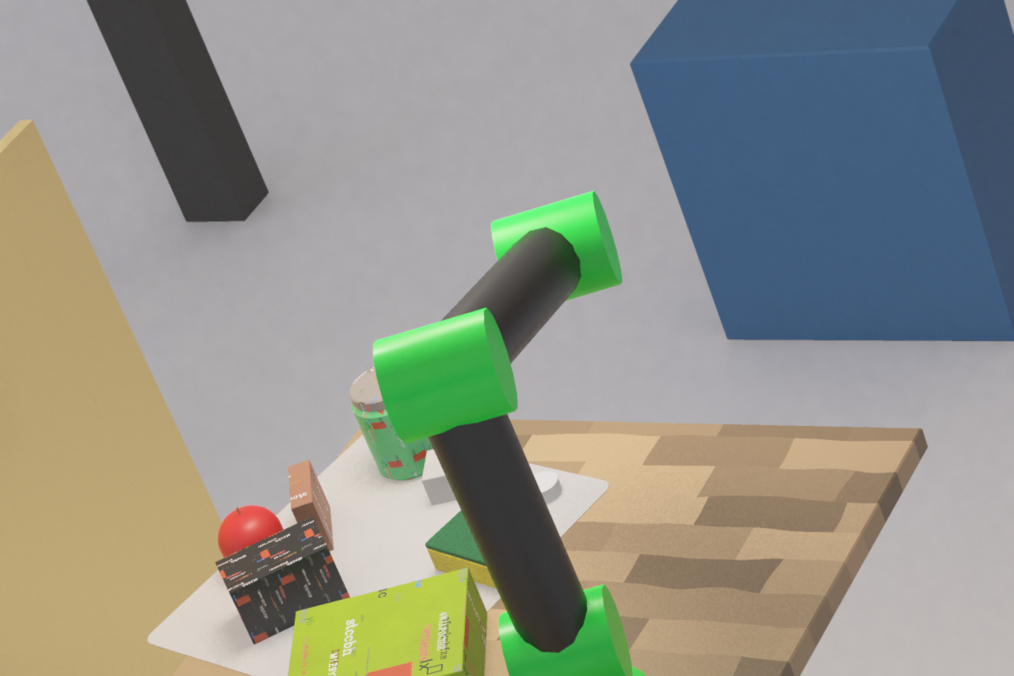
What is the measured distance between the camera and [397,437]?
369.9 cm

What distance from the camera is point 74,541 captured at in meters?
3.913

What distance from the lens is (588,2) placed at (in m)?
6.309

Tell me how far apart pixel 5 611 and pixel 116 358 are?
1.184 feet

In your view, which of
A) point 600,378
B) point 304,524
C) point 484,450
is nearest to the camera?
point 484,450

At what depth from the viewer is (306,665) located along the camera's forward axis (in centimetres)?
338.5

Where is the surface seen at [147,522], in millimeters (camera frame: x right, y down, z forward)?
(-451, 232, 4032)

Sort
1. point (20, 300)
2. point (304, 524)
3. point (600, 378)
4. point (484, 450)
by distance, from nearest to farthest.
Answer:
point (484, 450) → point (304, 524) → point (20, 300) → point (600, 378)

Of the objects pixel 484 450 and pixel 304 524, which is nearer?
pixel 484 450

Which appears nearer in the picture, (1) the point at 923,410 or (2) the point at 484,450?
(2) the point at 484,450

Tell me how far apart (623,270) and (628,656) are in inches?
88.87

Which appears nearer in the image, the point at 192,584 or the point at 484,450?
the point at 484,450

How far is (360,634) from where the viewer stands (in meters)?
3.399

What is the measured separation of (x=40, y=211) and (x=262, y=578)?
1.982 ft

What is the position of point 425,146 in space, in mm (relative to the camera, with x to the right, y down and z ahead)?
(-154, -359, 6031)

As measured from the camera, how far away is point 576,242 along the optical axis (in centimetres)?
321.8

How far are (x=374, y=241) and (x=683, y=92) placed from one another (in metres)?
1.080

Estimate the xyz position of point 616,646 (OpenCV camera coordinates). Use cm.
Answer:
(10.7, 30.2, 315.0)

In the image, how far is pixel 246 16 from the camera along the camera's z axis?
679.0cm

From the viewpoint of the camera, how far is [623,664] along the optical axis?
3.161 m

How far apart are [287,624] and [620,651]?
534 mm

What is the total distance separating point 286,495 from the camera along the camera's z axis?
518.3cm

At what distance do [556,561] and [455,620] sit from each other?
0.304m
